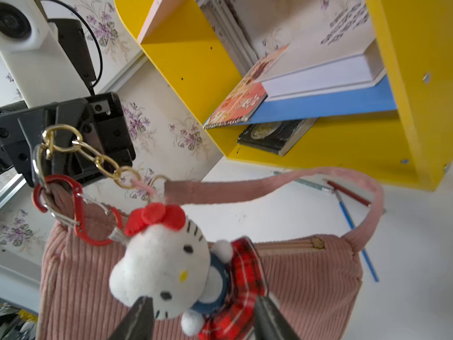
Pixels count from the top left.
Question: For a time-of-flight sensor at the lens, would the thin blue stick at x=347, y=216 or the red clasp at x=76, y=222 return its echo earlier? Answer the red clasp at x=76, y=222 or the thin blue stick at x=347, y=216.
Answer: the red clasp

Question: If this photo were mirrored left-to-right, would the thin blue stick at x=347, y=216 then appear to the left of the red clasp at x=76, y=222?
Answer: yes

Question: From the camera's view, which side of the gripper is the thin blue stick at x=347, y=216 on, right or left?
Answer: right

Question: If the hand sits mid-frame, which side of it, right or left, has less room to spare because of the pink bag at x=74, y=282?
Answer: left

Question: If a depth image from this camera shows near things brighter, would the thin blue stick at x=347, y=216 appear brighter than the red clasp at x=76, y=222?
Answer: no

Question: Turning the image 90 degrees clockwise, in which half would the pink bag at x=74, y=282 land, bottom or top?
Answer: top

